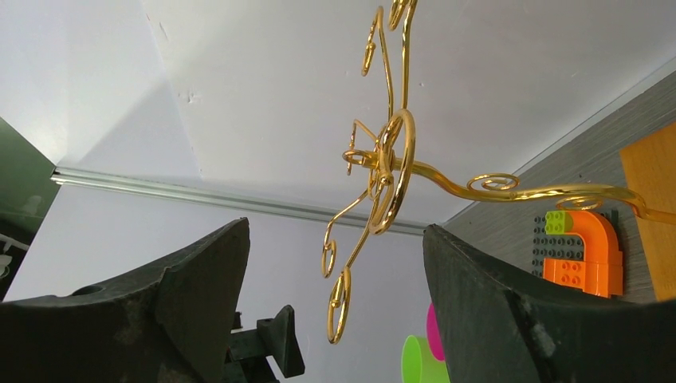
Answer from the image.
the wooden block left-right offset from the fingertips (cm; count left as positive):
-32.4
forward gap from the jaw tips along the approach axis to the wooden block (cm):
17.4
